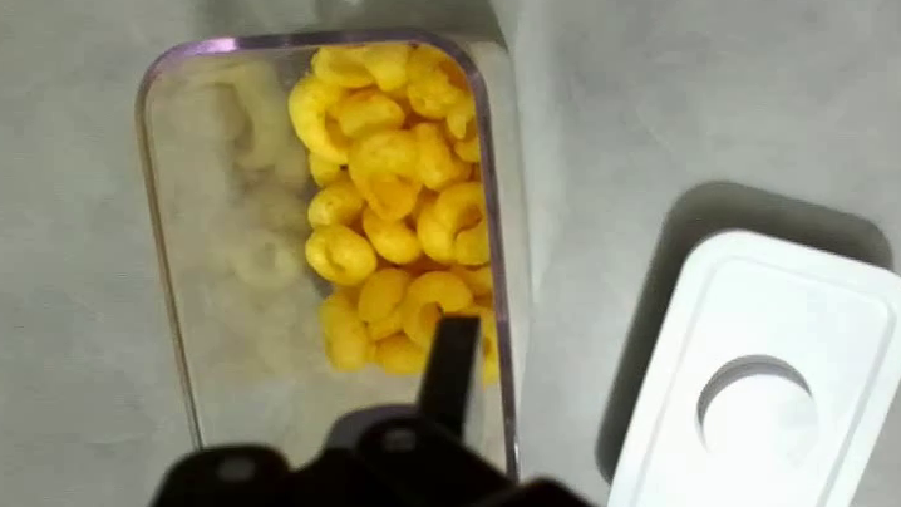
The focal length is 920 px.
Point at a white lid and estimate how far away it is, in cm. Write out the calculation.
Location: (786, 338)
Edges: (648, 370), (873, 445)
Apparent span = sqrt((873 - 648)**2 + (445 - 370)**2) = 237 px
Actual span ~ 11.6 cm
Distance from the camera = focal length * actual span / apparent span = 920 * 11.6 / 237 = 45.0 cm
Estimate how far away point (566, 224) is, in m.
0.423
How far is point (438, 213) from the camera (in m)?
0.381
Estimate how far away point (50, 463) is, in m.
0.467
